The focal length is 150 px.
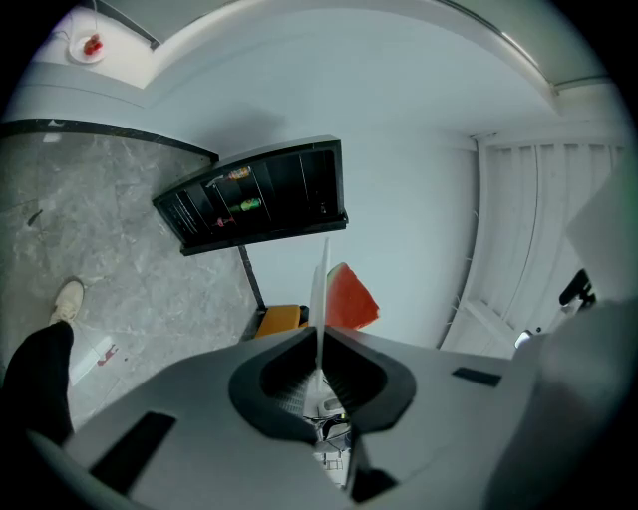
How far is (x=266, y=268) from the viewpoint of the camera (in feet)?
5.200

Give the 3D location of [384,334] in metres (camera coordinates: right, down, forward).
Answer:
(0.985, 1.192, 1.982)

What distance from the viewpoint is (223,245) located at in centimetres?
81.2

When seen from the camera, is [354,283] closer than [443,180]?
Yes

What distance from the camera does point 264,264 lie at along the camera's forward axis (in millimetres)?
1567

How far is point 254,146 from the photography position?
1048 mm

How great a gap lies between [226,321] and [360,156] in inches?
73.26

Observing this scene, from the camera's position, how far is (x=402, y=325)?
1.911m

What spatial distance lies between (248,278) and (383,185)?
170.7 cm

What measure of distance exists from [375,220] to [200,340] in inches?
69.30

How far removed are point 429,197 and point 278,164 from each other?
1.366 meters

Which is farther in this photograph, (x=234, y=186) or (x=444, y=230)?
(x=444, y=230)

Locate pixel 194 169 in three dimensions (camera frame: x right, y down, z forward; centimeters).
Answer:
(-99.3, -68.5, 91.5)

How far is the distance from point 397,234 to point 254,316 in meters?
1.837

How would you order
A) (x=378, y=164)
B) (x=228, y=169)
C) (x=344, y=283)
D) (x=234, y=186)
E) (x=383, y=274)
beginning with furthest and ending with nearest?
(x=383, y=274)
(x=378, y=164)
(x=234, y=186)
(x=228, y=169)
(x=344, y=283)

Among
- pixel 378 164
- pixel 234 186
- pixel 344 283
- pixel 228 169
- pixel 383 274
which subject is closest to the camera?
pixel 344 283

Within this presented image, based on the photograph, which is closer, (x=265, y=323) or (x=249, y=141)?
(x=249, y=141)

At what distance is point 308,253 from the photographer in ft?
4.910

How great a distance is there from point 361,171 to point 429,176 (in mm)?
671

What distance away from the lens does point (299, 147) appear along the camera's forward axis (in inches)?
20.67

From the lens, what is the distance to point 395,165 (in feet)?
3.659

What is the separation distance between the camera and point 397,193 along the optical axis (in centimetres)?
121.8

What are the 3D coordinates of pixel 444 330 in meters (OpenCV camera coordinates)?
(2.199, 1.328, 2.008)
